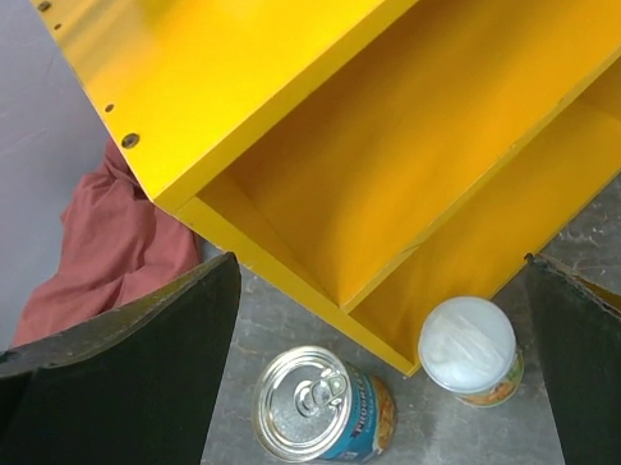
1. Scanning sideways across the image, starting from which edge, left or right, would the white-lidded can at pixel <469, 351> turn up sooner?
right
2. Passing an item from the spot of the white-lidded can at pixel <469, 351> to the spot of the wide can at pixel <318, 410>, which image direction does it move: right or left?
left
